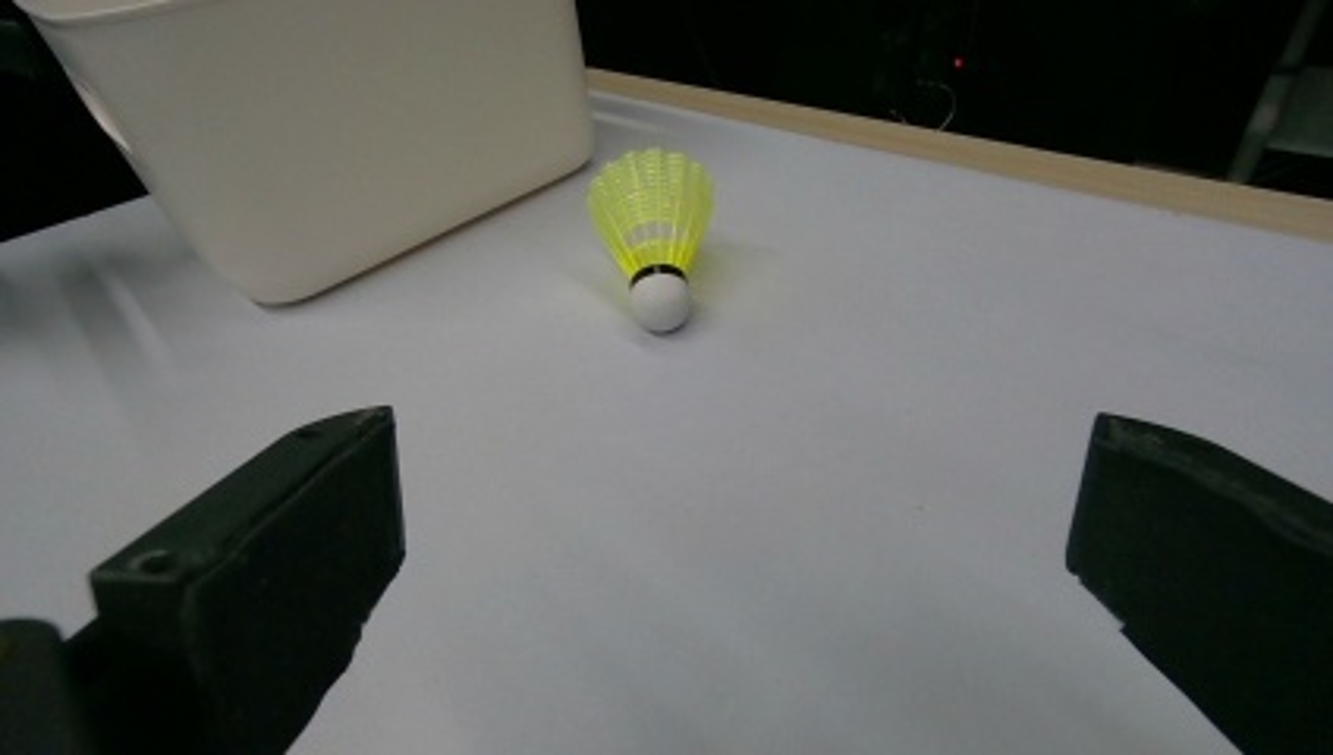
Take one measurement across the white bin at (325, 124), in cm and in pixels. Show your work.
Real size: about 24.6 cm
Opposite edges: (127, 151), (589, 151)
Apparent size = 589 - 127 = 462 px
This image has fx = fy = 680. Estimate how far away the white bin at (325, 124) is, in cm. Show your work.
Distance = focal length * real size / apparent size = 680 * 24.6 / 462 = 36.2 cm
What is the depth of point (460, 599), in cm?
21.2
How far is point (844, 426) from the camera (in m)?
0.247
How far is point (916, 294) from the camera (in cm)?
30.7
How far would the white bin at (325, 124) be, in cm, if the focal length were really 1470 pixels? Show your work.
Distance = focal length * real size / apparent size = 1470 * 24.6 / 462 = 78.3 cm
